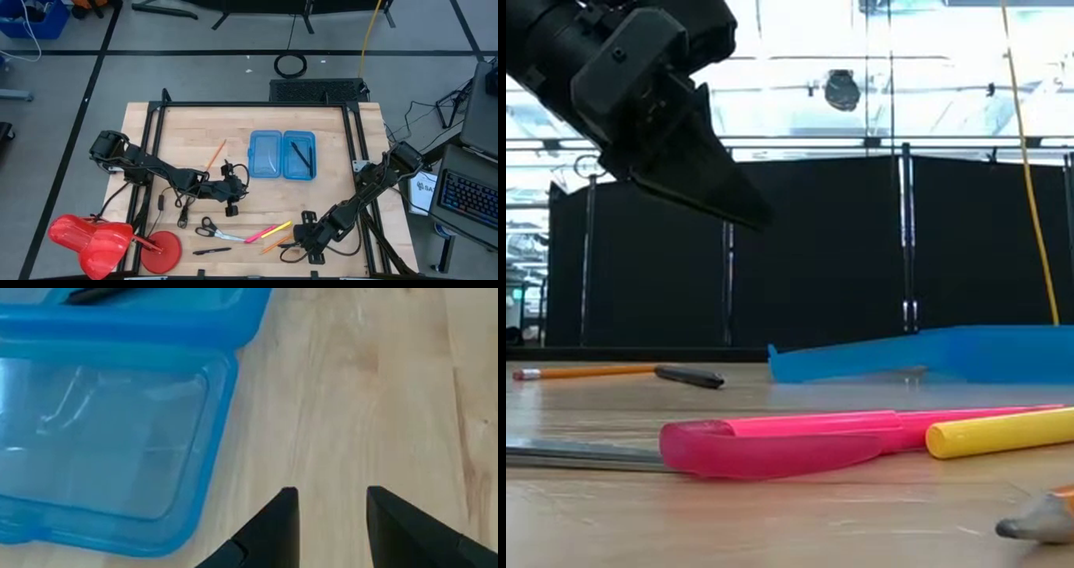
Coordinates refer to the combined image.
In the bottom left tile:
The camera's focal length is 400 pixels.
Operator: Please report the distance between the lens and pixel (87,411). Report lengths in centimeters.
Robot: Roughly 27.5 cm.
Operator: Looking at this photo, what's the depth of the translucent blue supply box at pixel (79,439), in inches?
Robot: Roughly 10.4 in.
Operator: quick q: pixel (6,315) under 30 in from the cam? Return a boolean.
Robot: True
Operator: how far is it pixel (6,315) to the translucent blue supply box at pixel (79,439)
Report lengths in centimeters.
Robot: Roughly 10.9 cm.
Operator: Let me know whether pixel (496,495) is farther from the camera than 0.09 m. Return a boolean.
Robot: True
